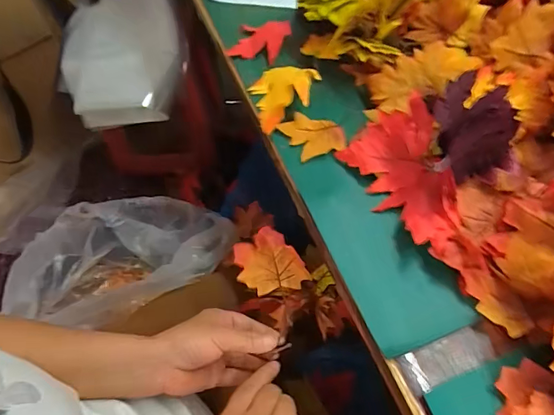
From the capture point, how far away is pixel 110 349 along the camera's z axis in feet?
1.15

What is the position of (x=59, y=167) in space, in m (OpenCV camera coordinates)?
(-0.703, -0.131, 1.281)

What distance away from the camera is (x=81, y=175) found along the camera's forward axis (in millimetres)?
1283

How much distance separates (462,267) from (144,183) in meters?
1.11

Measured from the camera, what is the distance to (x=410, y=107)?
1.306 ft

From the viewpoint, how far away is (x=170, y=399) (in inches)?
15.39

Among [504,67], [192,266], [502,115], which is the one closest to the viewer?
[502,115]

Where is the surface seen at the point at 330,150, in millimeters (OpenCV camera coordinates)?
(61, -66, 440)

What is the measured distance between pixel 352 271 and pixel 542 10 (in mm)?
389

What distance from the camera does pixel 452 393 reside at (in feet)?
1.02

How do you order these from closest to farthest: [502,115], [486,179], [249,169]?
[502,115] < [486,179] < [249,169]

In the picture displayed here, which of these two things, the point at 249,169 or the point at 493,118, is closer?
the point at 493,118

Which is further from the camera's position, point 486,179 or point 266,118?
point 266,118

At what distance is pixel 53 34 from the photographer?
3.367ft

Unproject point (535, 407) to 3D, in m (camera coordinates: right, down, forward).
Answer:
(0.193, 0.150, 0.281)

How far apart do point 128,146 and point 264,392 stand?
40.56 inches

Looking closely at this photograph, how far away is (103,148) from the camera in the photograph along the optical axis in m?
1.23

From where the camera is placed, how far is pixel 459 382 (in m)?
0.32

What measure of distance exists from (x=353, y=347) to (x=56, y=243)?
0.57 metres

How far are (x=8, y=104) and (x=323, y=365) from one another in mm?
1047

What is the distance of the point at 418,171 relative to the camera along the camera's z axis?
1.294 feet

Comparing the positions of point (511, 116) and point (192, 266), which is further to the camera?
point (192, 266)

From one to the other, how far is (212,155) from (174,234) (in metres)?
0.47
